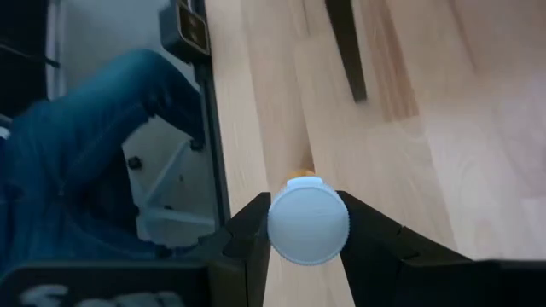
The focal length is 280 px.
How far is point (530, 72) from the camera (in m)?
0.196
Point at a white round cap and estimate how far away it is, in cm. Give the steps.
Position in the image: (308, 223)
Endpoints: (283, 256), (333, 188)
Size in pixels = √((333 − 283)² + (256 − 188)²) = 84 px
True size ≈ 2.5 cm
Distance from the camera = focal length × true size / size in pixels = 280 × 2.5 / 84 = 8.3 cm
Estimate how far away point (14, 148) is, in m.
0.606
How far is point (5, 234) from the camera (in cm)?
54.9
